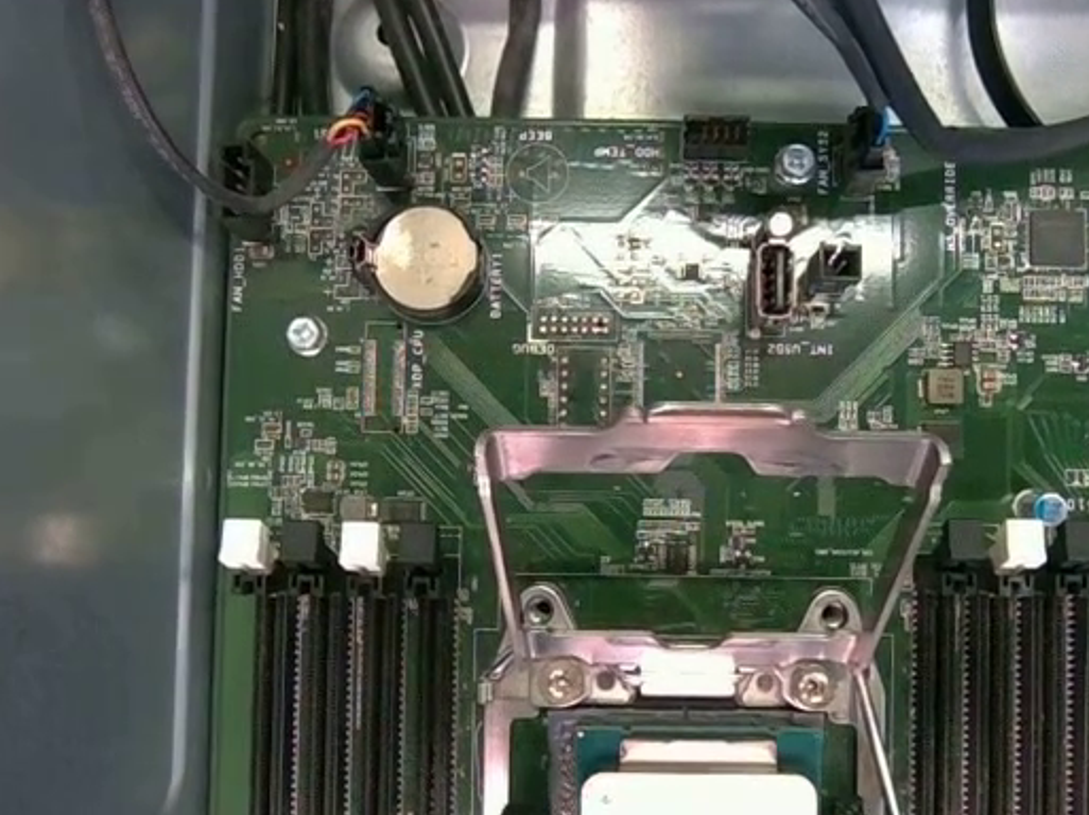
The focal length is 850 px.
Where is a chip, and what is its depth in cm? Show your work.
Pixel: (1058, 234)
Edge pixels: (1028, 238), (1087, 238)
Apparent size = 1087 − 1028 = 59 px
Physical size ≈ 1.2 cm
Depth = focal length × physical size ÷ apparent size = 850 × 1.2 ÷ 59 = 17.3 cm
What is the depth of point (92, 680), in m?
0.129
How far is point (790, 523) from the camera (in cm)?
16.2
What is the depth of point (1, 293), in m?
0.109
